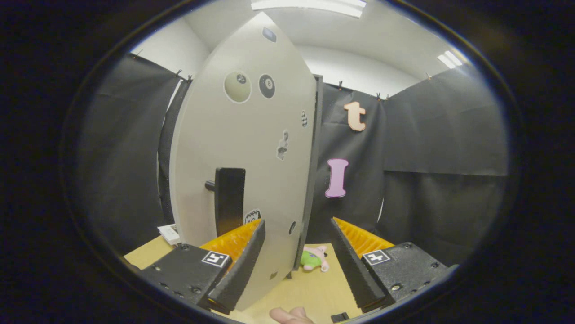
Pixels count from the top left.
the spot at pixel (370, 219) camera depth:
106.7 centimetres
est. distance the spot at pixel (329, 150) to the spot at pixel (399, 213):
80.3 centimetres
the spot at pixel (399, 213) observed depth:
85.9 centimetres
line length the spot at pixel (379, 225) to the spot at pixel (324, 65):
185.4 centimetres
